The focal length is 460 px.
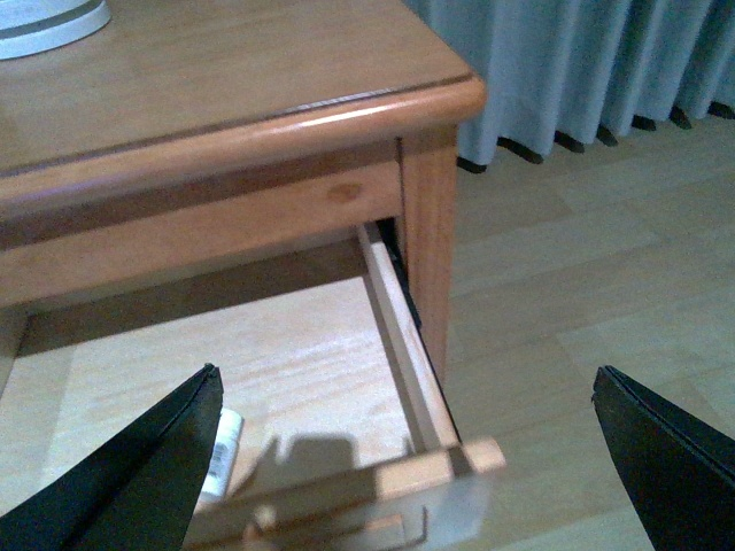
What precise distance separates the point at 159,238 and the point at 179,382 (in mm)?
149

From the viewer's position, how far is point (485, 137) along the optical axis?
95.5 centimetres

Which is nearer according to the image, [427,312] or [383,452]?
[383,452]

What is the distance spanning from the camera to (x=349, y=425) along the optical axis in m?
0.34

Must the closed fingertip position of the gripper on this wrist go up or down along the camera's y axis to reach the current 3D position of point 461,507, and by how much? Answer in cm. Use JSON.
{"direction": "down", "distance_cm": 9.2}

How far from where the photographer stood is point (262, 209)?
28.9cm

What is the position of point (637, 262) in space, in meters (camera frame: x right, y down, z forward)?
(0.483, -0.033, 0.812)

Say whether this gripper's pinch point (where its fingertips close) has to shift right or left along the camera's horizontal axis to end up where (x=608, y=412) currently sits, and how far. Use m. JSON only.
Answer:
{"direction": "right", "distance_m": 0.043}

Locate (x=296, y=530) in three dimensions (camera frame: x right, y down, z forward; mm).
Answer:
(-31, 110, 199)

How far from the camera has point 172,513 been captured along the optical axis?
0.08 metres

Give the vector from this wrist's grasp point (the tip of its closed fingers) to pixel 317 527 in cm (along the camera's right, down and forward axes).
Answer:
(-3.0, 8.7, 10.1)

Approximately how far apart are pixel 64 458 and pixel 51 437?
25 millimetres

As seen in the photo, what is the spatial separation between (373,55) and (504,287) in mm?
580

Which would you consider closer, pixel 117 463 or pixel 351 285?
pixel 117 463

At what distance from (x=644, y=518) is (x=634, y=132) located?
120.8 centimetres

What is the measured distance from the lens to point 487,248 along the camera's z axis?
86.2 centimetres

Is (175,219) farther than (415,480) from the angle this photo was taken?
Yes

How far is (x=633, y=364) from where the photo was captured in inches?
26.65

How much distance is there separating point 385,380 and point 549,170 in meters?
0.81

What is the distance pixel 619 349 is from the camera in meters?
0.69

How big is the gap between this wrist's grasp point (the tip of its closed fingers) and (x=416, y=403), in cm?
22.6

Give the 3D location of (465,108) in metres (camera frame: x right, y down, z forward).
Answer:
(0.056, -0.098, 0.260)

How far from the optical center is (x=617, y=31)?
0.84m

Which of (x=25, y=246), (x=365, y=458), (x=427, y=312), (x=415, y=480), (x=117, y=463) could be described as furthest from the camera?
(x=427, y=312)

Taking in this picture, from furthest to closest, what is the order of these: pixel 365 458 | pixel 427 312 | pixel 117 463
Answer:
1. pixel 427 312
2. pixel 365 458
3. pixel 117 463

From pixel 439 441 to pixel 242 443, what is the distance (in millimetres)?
163

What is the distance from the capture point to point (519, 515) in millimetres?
551
